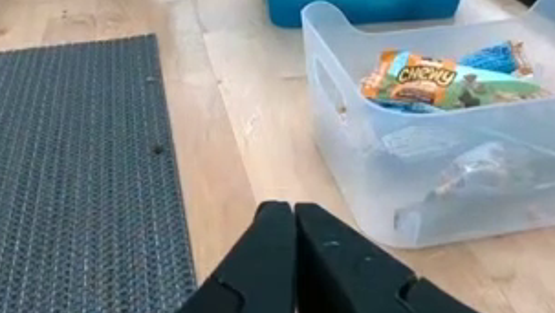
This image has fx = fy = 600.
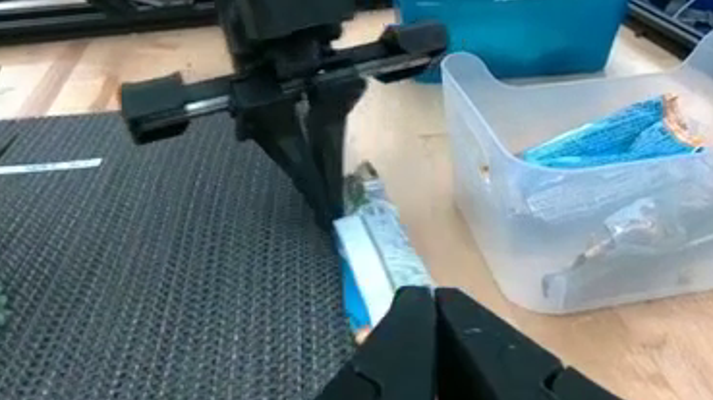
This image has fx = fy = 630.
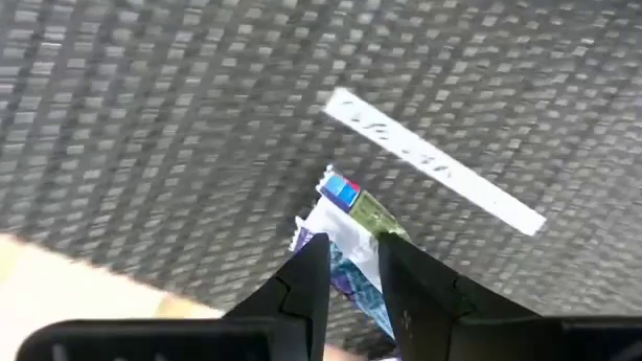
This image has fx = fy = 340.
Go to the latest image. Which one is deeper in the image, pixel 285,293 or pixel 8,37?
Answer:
The more distant is pixel 8,37.
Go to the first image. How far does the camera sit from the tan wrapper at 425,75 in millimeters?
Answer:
I'd say 335 mm.
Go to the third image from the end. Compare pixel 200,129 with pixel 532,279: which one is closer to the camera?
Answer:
Pixel 532,279 is in front.
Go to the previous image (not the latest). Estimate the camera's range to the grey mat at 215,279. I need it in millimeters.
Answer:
317 mm.
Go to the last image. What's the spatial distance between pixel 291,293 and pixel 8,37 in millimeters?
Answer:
106 mm or so.
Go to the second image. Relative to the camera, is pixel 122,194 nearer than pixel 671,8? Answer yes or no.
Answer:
Yes
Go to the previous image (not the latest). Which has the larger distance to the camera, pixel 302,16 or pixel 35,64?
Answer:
Pixel 35,64 lies farther out.
